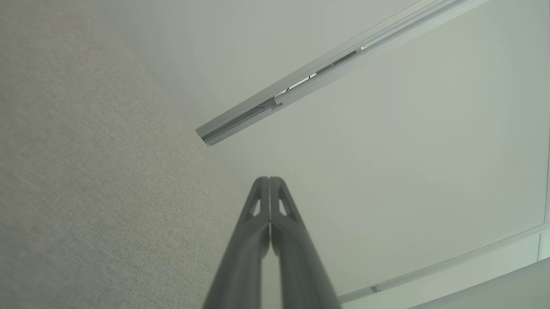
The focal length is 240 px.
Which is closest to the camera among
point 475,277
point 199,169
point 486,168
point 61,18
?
point 61,18

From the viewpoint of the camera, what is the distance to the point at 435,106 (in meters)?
0.74

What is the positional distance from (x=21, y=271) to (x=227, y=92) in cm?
62.1

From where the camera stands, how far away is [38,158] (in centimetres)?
15.6

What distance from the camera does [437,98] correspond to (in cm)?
72.6

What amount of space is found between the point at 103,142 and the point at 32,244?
102 millimetres

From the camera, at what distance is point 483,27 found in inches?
25.26

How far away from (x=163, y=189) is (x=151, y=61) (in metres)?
0.53

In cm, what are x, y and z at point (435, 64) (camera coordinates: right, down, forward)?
(45.0, -25.2, 68.4)

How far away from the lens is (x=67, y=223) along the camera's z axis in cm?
15.4

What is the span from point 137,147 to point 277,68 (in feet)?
1.65

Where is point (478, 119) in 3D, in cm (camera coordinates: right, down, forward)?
(64.6, -11.1, 76.0)

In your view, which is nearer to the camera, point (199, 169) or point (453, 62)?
point (199, 169)

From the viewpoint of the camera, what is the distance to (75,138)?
0.617 feet

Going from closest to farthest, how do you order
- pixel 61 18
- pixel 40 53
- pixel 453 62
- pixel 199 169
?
pixel 40 53 → pixel 61 18 → pixel 199 169 → pixel 453 62

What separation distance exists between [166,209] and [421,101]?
0.76 metres

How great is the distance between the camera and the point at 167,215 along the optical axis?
0.24 m

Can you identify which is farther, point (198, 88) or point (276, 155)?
point (276, 155)

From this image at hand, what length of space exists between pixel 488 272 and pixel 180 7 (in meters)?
1.63

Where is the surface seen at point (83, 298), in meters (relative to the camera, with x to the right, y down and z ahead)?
(-0.121, 0.091, 0.142)

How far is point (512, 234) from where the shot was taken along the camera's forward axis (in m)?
0.99

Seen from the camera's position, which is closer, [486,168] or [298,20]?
[298,20]

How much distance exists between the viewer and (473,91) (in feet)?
2.36
